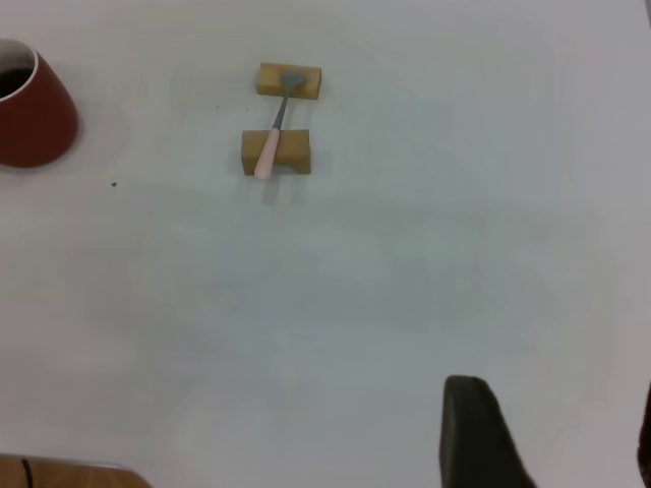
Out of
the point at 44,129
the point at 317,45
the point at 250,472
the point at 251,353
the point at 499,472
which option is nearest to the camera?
the point at 499,472

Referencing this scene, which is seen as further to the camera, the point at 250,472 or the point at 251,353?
the point at 251,353

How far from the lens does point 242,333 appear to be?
50.6 cm

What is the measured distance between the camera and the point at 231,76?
2.097 ft

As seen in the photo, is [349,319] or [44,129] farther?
[44,129]

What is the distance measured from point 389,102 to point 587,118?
7.61 inches

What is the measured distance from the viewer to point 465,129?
605 mm

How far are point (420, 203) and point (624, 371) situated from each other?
0.215m

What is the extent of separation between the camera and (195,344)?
19.78 inches

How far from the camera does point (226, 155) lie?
592mm

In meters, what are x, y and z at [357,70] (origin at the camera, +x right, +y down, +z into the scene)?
(0.039, -0.185, 0.642)

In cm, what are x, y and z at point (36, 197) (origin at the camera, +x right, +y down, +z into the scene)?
(-25.9, -4.7, 57.0)

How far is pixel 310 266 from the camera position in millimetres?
535

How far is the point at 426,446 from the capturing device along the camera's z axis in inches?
18.25

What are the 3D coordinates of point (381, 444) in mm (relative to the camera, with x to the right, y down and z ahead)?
(46, 146, 464)

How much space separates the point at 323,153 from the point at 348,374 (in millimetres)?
219

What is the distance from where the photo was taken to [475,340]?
19.80 inches

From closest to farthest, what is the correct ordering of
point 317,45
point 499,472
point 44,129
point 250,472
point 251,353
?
point 499,472
point 250,472
point 251,353
point 44,129
point 317,45

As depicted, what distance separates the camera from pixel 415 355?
1.631 ft

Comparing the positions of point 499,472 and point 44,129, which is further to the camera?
point 44,129

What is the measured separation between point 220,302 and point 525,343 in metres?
0.252

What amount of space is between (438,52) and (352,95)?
0.108 m

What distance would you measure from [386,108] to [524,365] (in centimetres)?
28.2
